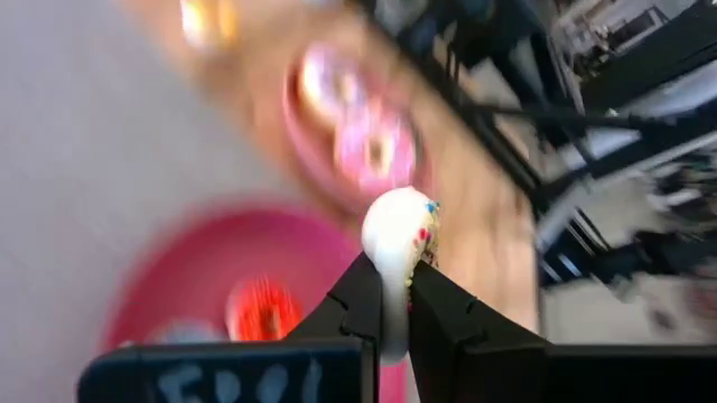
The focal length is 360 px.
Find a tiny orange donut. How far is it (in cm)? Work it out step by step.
Pixel: (262, 307)
Edges: (227, 309), (300, 309)
Span in pixels = 300 - 227 = 73 px
True span ≈ 4.8 cm
Depth = focal length · true span / span in pixels = 360 · 4.8 / 73 = 23.7 cm
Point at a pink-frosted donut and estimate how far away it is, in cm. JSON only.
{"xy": [374, 146], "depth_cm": 34.8}
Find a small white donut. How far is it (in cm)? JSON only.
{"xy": [399, 230], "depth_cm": 9.7}
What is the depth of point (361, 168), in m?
0.338
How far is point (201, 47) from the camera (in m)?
0.307
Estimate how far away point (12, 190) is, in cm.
19.2
